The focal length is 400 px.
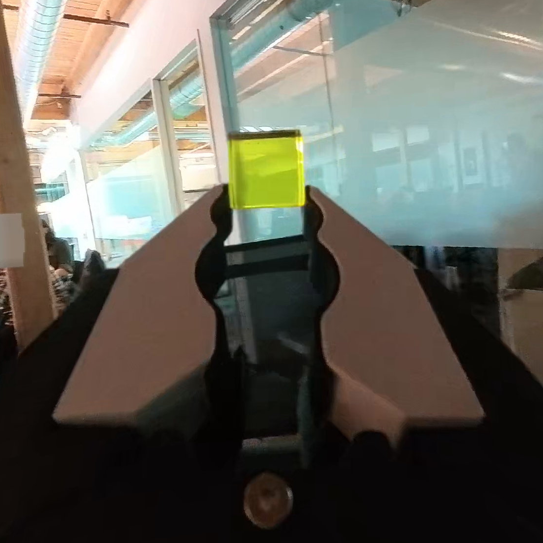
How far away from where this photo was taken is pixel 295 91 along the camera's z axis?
6.704 ft

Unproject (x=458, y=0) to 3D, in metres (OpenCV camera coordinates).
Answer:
(0.660, -0.955, 1.280)

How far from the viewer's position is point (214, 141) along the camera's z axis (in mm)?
2665

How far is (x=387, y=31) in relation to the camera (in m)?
1.523

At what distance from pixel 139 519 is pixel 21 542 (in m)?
0.014

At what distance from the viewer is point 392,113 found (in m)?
1.594

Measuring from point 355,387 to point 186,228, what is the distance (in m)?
0.062

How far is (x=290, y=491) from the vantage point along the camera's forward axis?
0.055 m

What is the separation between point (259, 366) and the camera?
1144 mm

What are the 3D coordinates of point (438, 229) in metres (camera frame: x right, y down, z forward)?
(0.669, -0.179, 1.559)

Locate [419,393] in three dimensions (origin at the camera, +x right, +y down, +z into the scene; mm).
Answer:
(25, 20, 70)

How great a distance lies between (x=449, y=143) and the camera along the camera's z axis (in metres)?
1.432

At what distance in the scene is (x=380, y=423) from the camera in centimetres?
6.8

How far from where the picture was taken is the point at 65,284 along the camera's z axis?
2741mm
